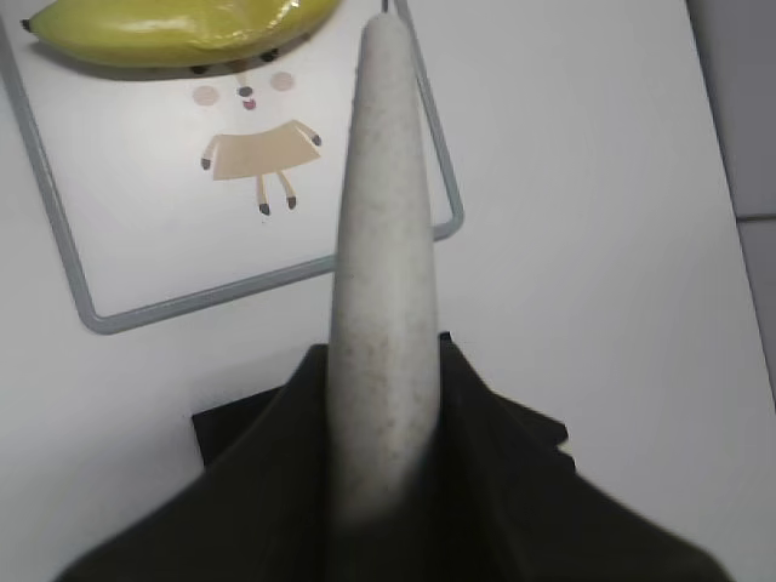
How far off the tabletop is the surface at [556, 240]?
0.0 cm
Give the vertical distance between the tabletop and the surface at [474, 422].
26.2 cm
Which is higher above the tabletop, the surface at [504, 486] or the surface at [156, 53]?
The surface at [504, 486]
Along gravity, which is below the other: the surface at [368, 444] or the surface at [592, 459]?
The surface at [592, 459]
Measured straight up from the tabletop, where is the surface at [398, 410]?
25.7 cm
